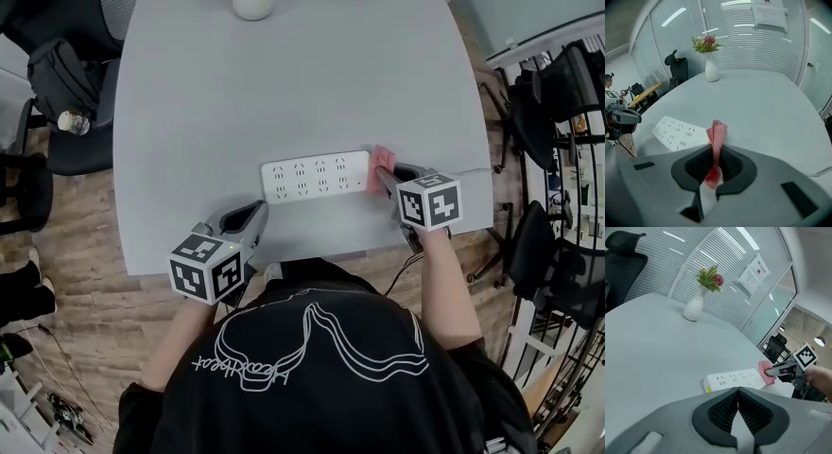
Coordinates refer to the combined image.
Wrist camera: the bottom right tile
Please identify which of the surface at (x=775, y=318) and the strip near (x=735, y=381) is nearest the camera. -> the strip near (x=735, y=381)
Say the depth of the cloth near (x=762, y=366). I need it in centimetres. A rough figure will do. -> 27 centimetres
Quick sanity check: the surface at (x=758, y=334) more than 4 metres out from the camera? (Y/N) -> N
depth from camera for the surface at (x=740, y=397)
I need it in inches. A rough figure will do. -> 3 inches
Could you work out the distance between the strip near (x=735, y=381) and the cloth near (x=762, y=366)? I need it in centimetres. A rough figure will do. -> 16 centimetres
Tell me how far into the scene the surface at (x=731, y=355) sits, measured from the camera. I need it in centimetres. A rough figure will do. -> 35 centimetres
